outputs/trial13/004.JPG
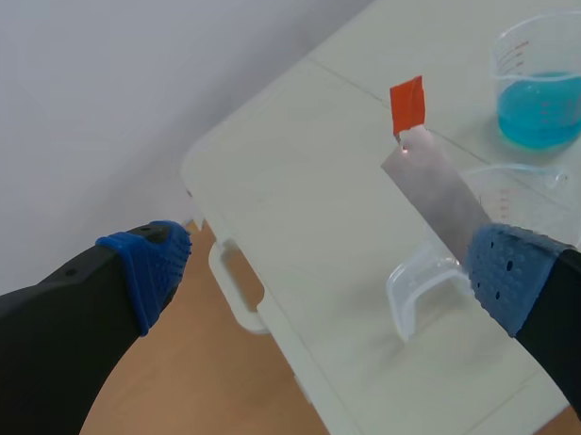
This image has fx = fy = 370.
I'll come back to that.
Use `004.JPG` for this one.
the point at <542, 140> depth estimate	33.7cm.
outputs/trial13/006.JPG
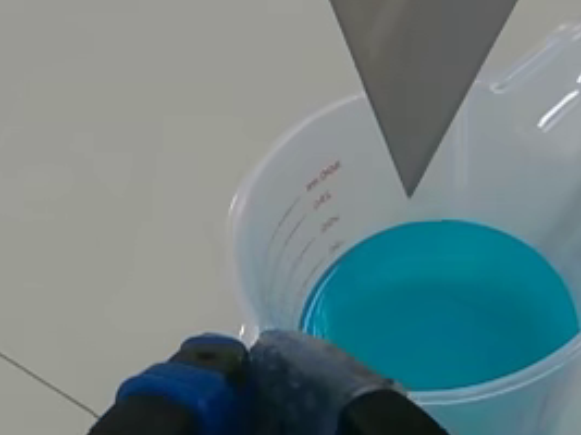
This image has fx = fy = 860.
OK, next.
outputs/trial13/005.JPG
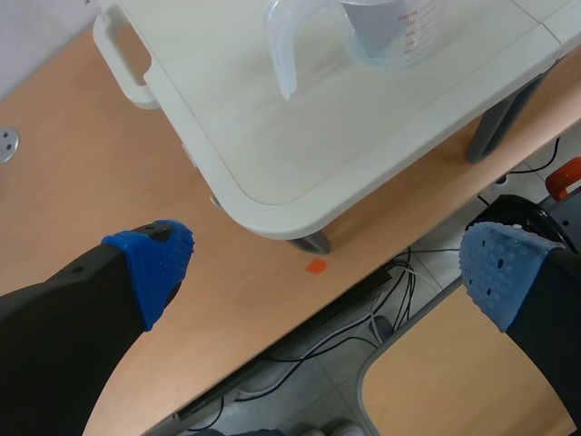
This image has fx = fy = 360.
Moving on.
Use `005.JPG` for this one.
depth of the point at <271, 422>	115.0cm.
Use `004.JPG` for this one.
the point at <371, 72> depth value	51.1cm.
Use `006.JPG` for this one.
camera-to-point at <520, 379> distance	19.0cm.
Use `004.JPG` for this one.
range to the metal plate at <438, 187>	25.1cm.
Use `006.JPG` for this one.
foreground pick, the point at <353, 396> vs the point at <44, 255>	The point at <353, 396>.
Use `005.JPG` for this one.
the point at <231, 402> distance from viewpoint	119.0cm.
